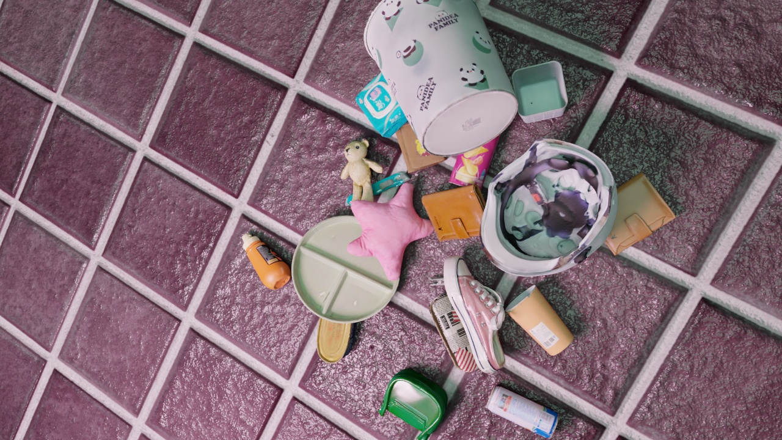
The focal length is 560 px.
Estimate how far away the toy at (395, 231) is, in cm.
115.4
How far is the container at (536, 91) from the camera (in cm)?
106.8
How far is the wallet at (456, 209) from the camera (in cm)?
112.5
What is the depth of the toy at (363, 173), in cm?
119.8
